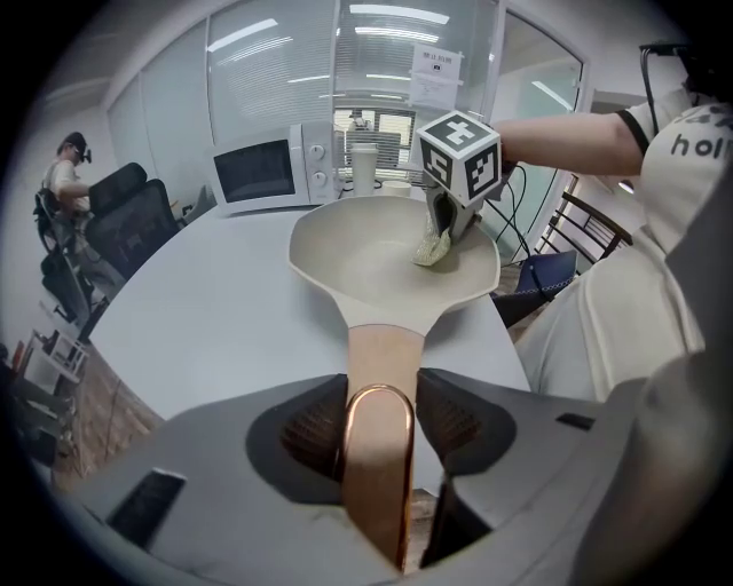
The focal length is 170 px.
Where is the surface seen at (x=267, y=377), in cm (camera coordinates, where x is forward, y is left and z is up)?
(17.1, 12.9, -10.7)

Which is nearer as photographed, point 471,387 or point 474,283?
point 471,387

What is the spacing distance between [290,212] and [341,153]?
0.891 ft

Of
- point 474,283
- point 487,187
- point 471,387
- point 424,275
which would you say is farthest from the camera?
point 424,275

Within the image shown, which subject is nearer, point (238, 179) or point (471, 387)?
point (471, 387)

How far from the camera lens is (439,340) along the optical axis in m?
0.213

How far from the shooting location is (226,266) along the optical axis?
12.18 inches

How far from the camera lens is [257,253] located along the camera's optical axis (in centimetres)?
34.1

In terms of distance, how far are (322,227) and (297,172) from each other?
0.261 metres

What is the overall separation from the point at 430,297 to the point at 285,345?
0.744ft

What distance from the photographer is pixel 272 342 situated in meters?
0.202

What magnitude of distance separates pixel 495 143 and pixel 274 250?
42.3cm

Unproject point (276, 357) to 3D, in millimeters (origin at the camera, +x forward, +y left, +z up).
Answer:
(189, 124, -88)

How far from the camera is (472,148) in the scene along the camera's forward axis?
0.407ft

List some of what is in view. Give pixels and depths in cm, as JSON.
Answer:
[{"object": "coppery handle", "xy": [383, 355], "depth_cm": 12.3}]

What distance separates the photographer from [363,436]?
0.085 m

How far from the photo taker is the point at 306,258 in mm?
272

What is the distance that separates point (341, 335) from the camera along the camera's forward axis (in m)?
0.216
